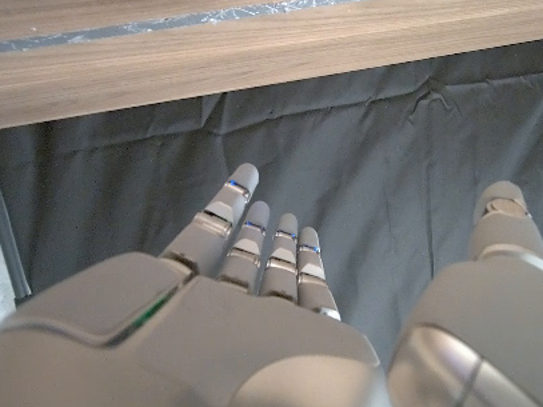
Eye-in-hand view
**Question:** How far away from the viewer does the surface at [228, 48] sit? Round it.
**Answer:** 0.34 meters.

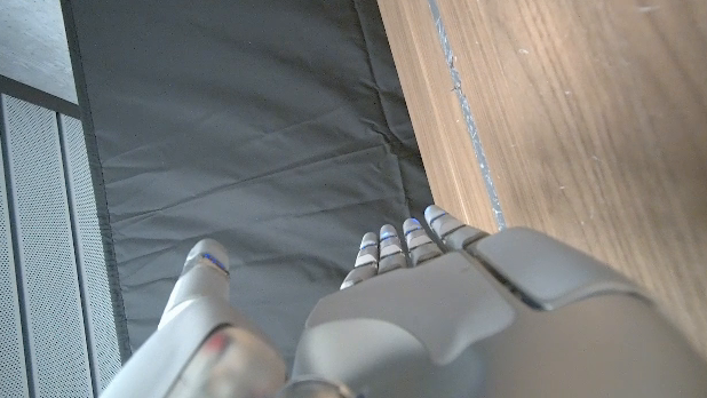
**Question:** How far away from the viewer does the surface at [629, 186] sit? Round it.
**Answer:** 0.12 meters.

